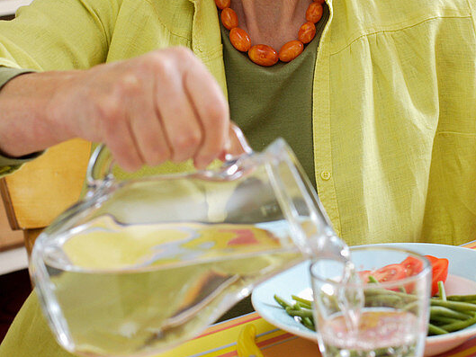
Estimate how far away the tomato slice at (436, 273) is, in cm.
98.3
